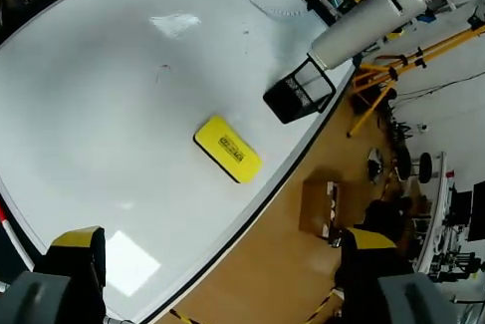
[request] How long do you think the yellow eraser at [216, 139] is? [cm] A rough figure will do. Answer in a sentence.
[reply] It measures roughly 11 centimetres.
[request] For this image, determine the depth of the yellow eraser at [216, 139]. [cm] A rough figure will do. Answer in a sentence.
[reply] Its depth is about 31 centimetres.
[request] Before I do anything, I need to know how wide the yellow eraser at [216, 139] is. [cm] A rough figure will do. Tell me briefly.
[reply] Something like 5 centimetres.
